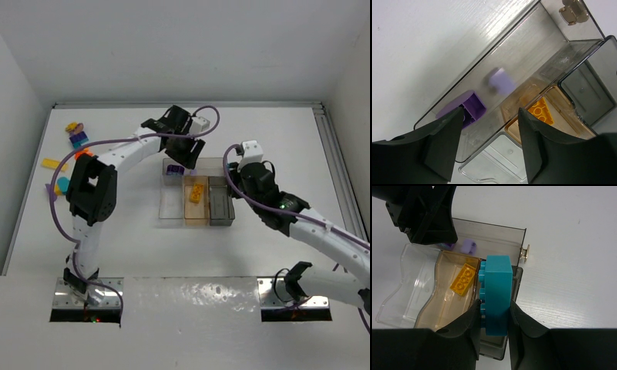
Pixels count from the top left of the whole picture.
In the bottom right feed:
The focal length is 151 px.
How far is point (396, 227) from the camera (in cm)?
38.9
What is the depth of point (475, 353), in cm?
8.8
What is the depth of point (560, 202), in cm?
36.7
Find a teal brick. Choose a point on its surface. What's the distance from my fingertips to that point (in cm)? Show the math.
Where the fingertips would meet: at (494, 302), depth ≈ 14.9 cm
Teal brick: at (496, 282), depth ≈ 10.7 cm
Ahead = object depth - fingertip depth = 10.7 - 14.9 = -4.2 cm
Right of the fingertips ≈ 0.2 cm
Down from the fingertips ≈ -2.1 cm
Straight-line distance = √(ahead² + right² + down²) = √((-4.2)² + 0.2² + (-2.1)²) = 4.7 cm
